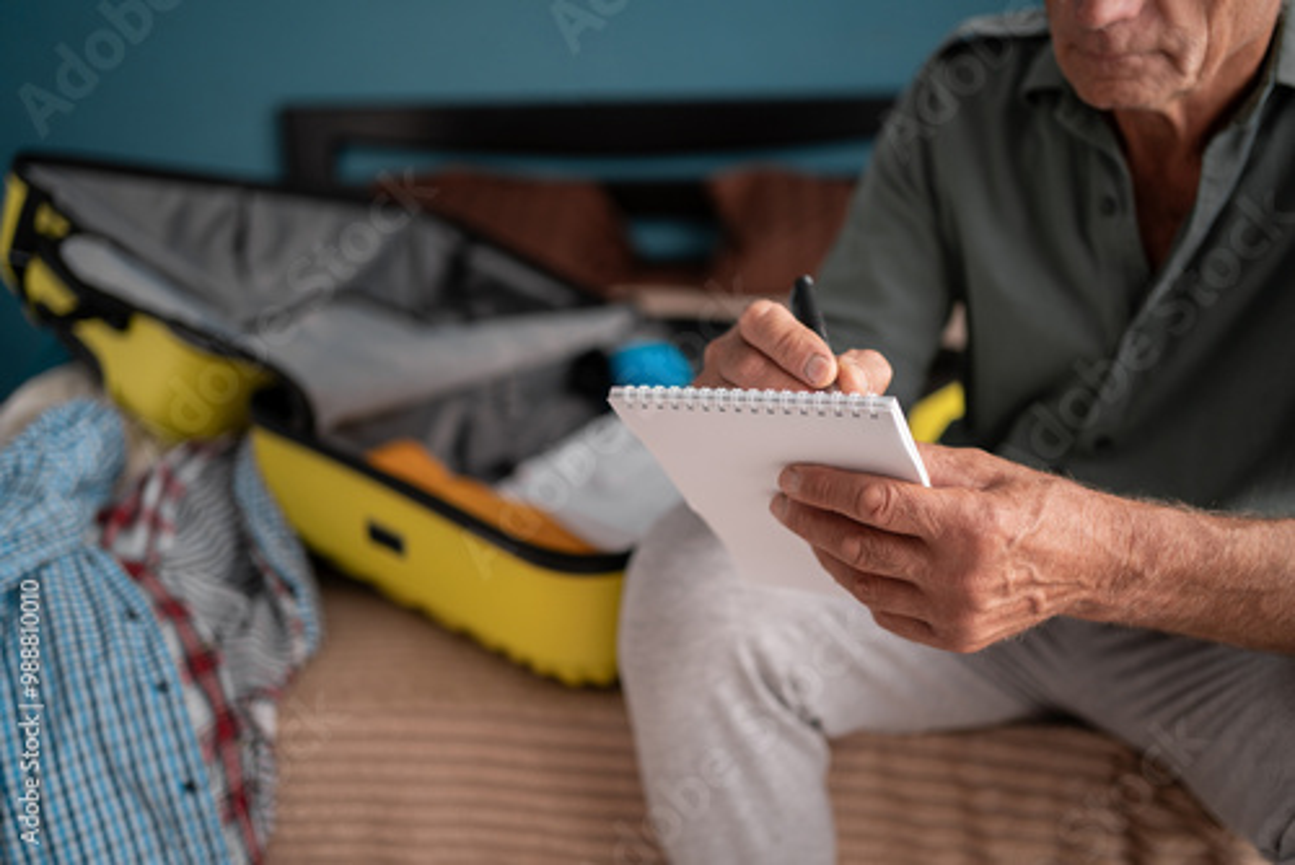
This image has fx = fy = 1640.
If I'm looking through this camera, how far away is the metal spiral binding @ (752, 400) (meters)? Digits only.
0.81
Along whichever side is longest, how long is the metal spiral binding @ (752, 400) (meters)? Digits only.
0.13
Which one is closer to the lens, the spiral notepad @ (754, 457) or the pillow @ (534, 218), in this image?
spiral notepad
